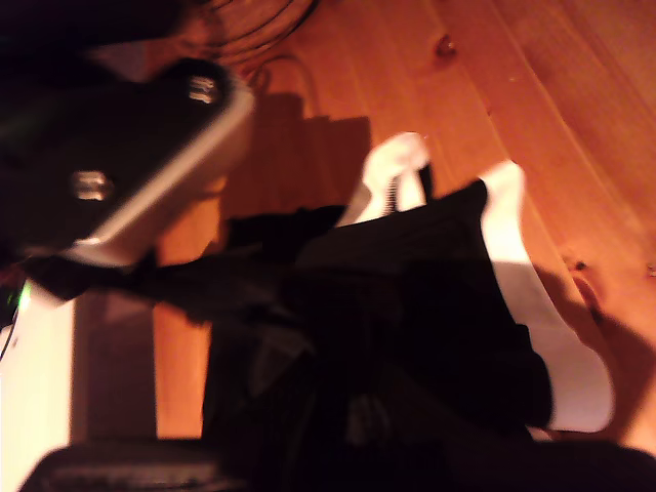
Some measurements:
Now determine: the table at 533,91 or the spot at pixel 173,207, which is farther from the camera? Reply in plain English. In terms of distance to the camera, between the table at 533,91 and the spot at pixel 173,207 the larger belongs to the table at 533,91.
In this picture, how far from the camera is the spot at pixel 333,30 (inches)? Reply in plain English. Looking through the camera, the spot at pixel 333,30 is about 19.0 inches away.
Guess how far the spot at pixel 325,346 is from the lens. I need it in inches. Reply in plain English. Measured from the camera, the spot at pixel 325,346 is 4.6 inches away.
